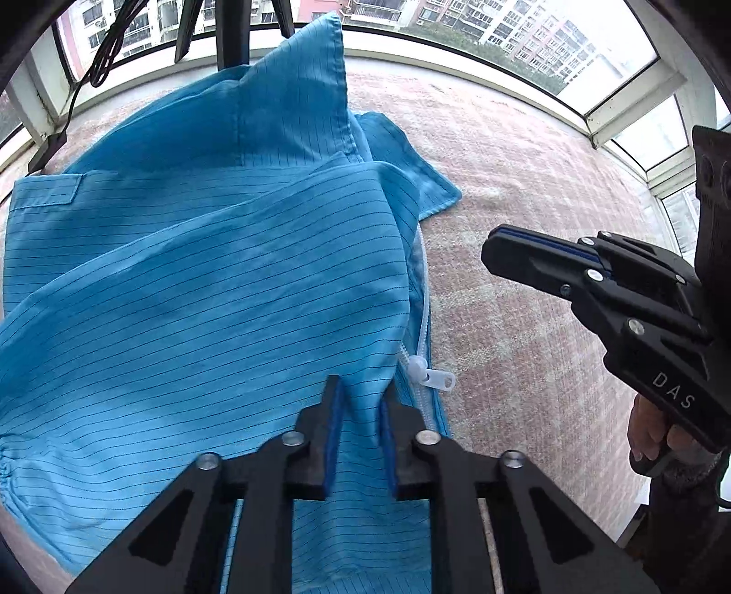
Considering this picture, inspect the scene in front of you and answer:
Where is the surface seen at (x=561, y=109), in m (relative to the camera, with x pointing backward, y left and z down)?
(-0.312, -0.357, -0.355)

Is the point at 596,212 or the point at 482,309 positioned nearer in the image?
the point at 482,309

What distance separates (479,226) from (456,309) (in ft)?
0.233

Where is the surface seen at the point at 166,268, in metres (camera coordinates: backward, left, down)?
(-0.113, 0.098, -0.019)

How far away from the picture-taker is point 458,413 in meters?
0.153

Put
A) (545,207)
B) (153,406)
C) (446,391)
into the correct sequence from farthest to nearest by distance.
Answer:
(545,207) → (446,391) → (153,406)

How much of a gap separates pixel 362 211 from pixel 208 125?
11.2 centimetres

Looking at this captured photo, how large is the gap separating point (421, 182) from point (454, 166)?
39 millimetres

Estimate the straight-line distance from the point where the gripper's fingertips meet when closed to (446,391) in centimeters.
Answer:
5.6

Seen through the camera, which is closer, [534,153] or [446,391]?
[446,391]

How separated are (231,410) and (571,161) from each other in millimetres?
465

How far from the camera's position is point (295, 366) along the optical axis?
126 mm

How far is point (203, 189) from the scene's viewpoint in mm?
134

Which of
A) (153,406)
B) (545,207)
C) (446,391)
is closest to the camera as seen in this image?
(153,406)

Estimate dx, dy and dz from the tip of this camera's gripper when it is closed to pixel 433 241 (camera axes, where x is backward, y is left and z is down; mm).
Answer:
(-43, -45, -77)

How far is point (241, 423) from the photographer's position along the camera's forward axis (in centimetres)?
11.5

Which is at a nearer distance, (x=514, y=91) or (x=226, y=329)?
(x=226, y=329)

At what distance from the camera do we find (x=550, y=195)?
22.9 cm

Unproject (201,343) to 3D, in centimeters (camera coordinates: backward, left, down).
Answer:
(-11.8, 7.8, 1.8)

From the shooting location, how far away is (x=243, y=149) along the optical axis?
0.143 metres

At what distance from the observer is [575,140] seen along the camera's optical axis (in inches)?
12.15

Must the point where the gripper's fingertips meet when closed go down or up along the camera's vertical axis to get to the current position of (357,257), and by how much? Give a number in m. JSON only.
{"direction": "up", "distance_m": 0.057}

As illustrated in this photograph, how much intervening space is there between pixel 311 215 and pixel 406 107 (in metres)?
0.160

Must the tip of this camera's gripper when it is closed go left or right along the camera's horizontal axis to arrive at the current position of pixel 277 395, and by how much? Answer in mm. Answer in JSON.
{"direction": "left", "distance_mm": 40}

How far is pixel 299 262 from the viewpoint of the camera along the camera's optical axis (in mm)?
132

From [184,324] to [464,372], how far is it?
158mm

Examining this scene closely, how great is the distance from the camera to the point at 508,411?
161 millimetres
